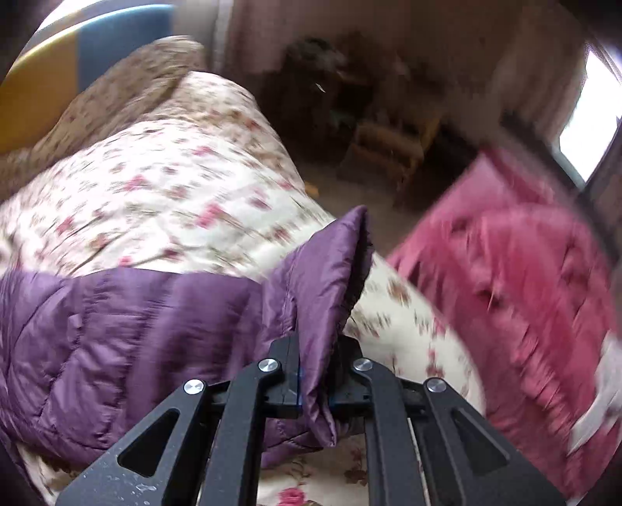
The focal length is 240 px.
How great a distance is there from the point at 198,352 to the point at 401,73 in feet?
5.721

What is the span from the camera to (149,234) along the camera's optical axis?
179 mm

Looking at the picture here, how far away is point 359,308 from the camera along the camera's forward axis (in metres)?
0.186

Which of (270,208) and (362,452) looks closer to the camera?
(362,452)

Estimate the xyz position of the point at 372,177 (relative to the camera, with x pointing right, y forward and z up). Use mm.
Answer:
(327, 1179, 439)

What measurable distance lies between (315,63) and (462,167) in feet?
4.059

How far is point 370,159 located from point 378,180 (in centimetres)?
11.9

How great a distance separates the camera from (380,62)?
3.489ft

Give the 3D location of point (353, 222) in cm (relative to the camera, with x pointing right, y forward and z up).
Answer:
(1.9, 10.4, 1.7)

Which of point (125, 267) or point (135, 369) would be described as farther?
point (125, 267)

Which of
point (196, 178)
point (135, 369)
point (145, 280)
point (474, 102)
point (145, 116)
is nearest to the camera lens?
point (135, 369)

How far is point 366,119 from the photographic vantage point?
1.098 meters

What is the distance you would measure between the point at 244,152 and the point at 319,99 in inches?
42.10

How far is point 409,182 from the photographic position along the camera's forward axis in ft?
3.574

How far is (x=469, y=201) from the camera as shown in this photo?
500mm

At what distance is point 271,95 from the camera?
3.486 ft

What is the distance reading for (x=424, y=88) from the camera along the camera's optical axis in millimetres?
1086
